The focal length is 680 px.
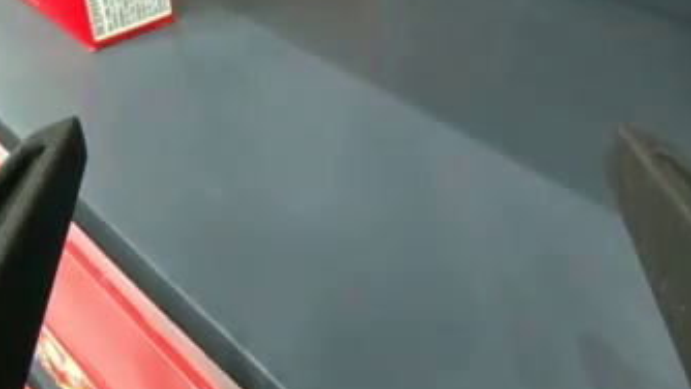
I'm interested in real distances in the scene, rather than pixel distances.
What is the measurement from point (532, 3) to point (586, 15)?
0.095ft

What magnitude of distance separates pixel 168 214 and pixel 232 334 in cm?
6.2

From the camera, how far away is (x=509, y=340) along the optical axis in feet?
0.747

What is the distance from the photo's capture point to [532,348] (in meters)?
0.226

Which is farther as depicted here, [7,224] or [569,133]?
[569,133]

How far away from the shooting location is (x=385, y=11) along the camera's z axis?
1.225 ft

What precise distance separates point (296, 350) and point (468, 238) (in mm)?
79

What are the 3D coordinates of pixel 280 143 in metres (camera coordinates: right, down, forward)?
(-0.028, -0.022, 0.292)

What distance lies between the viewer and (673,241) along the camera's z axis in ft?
0.348

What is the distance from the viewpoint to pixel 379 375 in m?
0.216

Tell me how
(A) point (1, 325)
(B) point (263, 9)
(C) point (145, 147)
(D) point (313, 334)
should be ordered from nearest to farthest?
(A) point (1, 325) → (D) point (313, 334) → (C) point (145, 147) → (B) point (263, 9)

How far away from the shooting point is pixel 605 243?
0.259 m

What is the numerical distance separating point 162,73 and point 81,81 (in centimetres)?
3.8

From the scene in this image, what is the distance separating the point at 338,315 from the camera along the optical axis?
0.761 feet

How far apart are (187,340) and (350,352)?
0.170 feet

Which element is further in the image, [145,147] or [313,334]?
[145,147]

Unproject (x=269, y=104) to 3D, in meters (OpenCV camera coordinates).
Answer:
(-0.035, -0.041, 0.310)

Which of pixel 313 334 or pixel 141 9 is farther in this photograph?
pixel 141 9

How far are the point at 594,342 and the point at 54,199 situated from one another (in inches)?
7.13

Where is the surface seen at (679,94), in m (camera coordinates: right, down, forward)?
(0.154, -0.047, 0.325)

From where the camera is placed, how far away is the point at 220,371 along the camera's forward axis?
0.208 metres

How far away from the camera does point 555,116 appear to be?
12.21 inches

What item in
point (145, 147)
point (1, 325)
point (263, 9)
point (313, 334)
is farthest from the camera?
point (263, 9)
